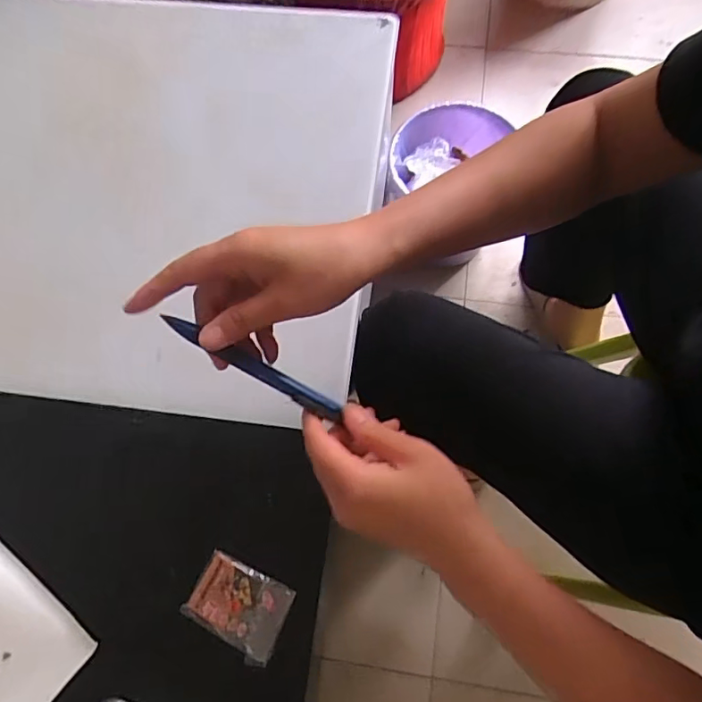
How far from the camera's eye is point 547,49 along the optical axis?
1172mm

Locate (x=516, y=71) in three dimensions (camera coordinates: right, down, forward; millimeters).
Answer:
(373, -630, 1194)

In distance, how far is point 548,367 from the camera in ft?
1.600

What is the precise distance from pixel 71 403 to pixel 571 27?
130.4 centimetres

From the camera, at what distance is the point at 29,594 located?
429 millimetres

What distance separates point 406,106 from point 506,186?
3.073 ft

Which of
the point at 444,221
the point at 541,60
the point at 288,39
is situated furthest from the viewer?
the point at 541,60

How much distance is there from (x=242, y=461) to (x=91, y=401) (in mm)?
151

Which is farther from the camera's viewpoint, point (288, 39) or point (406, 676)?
point (406, 676)

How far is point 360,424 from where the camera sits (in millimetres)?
336

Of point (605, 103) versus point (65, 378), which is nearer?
point (605, 103)

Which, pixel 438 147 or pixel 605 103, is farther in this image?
pixel 438 147

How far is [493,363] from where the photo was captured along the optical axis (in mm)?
503

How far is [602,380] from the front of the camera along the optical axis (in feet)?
1.520

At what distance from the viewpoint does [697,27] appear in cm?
119.3

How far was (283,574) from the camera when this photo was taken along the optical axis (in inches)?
17.82

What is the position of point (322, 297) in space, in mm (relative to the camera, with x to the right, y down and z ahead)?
(-16, -31, 307)

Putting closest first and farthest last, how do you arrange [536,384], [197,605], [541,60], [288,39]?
1. [197,605]
2. [536,384]
3. [288,39]
4. [541,60]

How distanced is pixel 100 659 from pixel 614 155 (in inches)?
20.62

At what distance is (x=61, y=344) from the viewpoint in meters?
0.506

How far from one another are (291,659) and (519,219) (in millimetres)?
382

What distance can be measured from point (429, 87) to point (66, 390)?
103.9 centimetres

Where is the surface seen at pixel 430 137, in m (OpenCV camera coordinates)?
(0.133, -0.361, 0.895)
